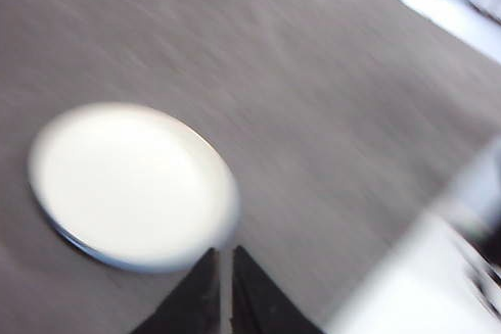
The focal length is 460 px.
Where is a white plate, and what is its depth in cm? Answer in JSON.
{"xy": [133, 187], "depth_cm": 51.4}
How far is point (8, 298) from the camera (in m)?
0.403
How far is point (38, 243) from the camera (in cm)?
44.5
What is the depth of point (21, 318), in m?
0.395
